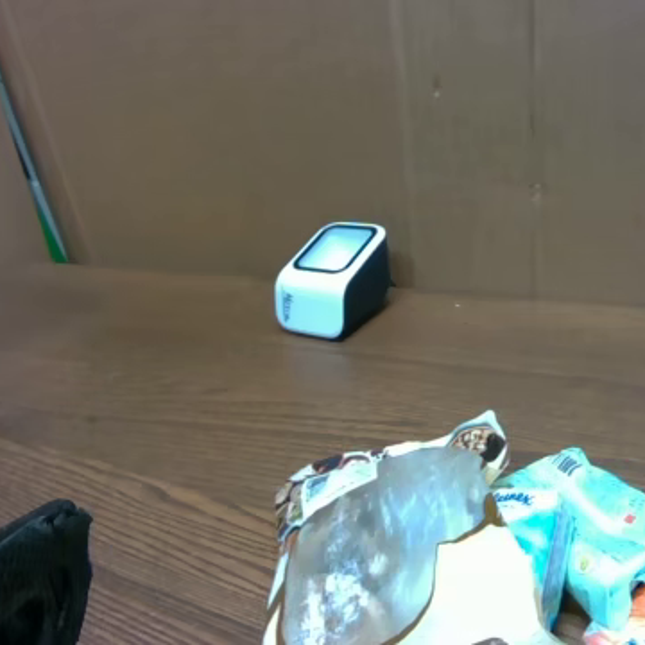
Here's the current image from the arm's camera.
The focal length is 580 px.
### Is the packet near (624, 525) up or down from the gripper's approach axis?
Down.

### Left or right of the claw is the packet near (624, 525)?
Right.

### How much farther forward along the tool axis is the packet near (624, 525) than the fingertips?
16.0 cm.

